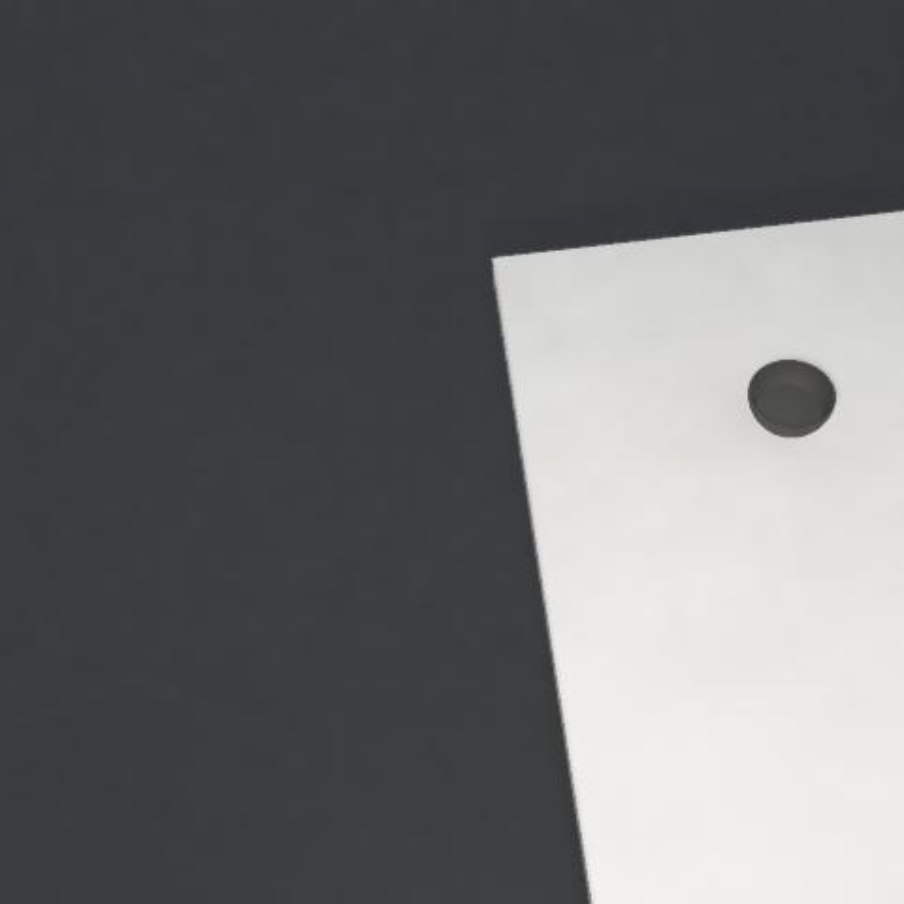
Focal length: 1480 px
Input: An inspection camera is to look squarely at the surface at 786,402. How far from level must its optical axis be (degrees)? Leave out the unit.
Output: 90
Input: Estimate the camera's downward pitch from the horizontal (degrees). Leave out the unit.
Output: 55
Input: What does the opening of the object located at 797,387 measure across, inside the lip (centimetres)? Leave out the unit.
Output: 5.3
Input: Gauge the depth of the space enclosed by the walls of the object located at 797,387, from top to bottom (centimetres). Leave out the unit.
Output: 1.7
